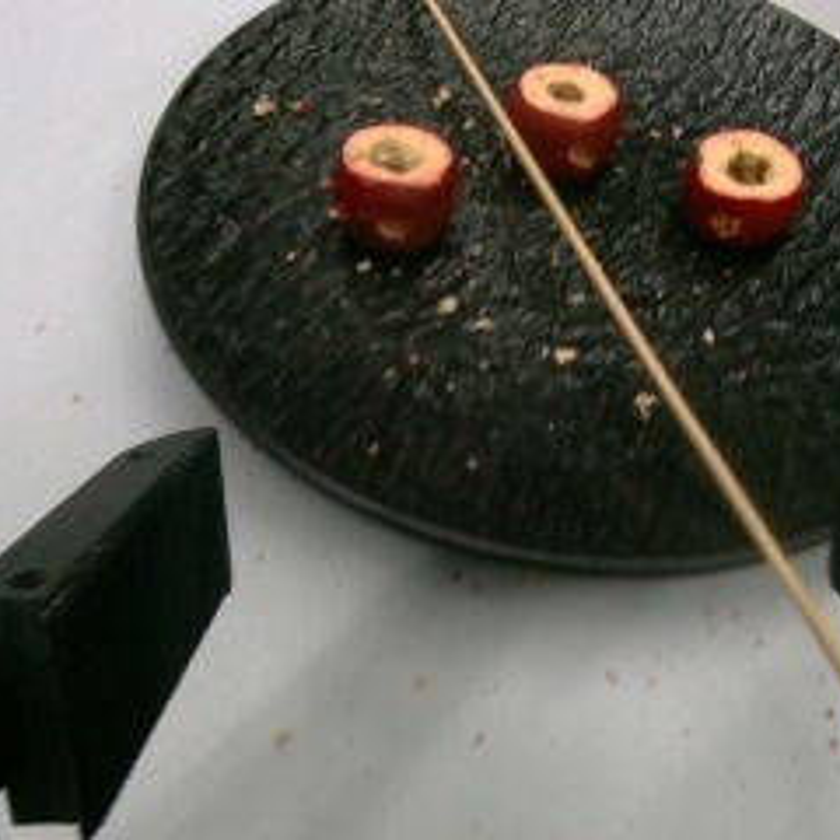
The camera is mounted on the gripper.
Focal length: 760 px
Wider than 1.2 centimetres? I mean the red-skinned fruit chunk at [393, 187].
Yes
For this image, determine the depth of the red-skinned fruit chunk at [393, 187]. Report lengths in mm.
170 millimetres
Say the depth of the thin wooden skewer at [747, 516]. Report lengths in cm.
14.0 centimetres
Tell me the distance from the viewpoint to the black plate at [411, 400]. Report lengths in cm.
16.0 centimetres
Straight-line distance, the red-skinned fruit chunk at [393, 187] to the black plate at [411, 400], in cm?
4.9 centimetres
